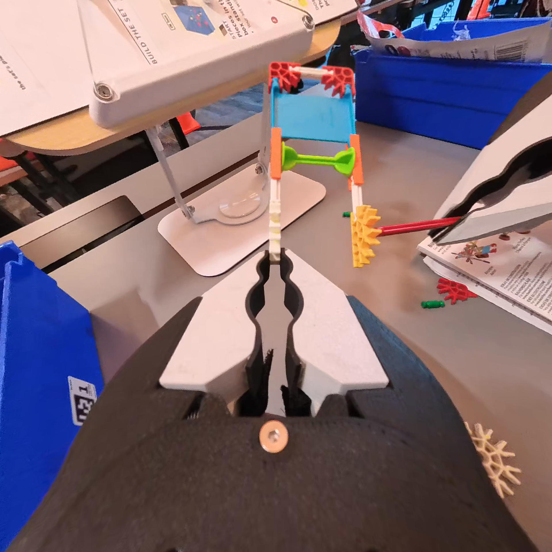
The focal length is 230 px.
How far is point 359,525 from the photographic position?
0.038 m

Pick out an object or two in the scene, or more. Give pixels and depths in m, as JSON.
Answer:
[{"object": "booklet", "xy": [507, 277], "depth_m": 0.205}, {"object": "yellow connector", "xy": [362, 236], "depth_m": 0.134}, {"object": "blue panel", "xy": [313, 119], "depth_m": 0.161}, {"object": "loose red connector", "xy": [454, 291], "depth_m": 0.221}]

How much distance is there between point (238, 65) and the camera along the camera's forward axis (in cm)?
19.8

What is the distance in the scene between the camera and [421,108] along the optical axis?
0.374 metres

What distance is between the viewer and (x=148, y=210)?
390mm

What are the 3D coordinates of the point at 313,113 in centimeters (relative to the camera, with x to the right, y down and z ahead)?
(2.6, -11.3, 16.2)

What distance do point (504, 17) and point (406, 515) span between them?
512.8 centimetres

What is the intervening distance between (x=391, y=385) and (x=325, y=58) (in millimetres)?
3055

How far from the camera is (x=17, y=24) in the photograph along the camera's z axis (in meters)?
0.156

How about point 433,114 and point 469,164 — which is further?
point 433,114

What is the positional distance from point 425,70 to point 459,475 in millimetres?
481

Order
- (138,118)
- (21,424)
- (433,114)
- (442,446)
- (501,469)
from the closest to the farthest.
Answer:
(442,446) → (21,424) → (501,469) → (138,118) → (433,114)

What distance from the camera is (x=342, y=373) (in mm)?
66

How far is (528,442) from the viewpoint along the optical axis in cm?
15.3

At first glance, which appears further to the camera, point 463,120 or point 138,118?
point 463,120

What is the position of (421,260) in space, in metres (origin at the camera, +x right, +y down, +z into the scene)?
(0.157, -0.017, 0.250)

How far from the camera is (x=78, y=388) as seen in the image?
18.2 centimetres

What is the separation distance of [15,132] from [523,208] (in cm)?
32.5
